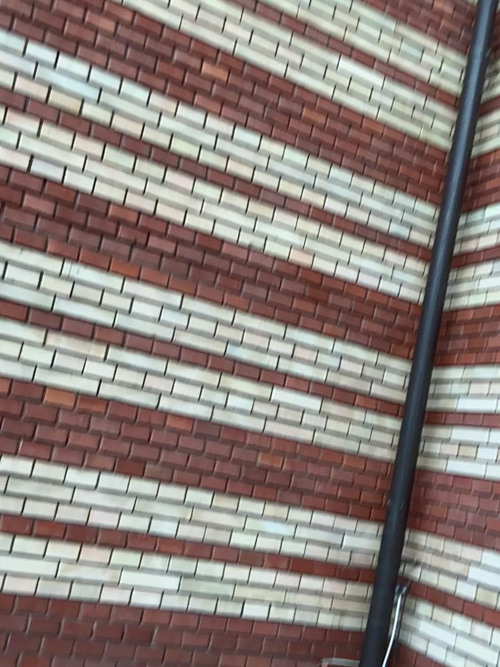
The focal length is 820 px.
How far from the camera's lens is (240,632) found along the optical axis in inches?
135

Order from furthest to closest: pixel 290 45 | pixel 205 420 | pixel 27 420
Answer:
pixel 290 45 → pixel 205 420 → pixel 27 420

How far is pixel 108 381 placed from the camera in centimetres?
328

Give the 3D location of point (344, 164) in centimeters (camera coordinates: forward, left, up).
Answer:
(383, -44, 79)

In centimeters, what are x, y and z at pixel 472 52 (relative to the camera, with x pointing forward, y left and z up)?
(410, -112, 141)

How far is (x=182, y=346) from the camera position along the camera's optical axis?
3419 mm

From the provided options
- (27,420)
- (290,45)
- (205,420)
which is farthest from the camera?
(290,45)

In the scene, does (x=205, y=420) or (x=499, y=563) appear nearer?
(x=499, y=563)

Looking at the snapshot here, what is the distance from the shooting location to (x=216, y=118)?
11.7ft

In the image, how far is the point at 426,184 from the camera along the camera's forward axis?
13.1ft

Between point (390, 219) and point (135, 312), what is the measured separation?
1.35m

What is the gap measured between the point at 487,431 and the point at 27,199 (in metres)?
2.10

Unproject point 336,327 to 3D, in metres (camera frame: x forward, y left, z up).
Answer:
(3.74, -0.40, 0.03)

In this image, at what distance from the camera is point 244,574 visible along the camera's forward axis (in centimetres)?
347

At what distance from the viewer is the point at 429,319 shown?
150 inches

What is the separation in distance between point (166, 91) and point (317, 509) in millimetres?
1923

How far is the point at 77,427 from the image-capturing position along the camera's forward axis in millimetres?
3209

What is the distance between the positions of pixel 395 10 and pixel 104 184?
175 centimetres

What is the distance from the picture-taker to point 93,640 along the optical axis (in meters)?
3.17

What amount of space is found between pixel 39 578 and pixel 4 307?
1.03 metres

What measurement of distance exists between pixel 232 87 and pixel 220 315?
1003mm

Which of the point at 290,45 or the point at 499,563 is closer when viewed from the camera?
the point at 499,563
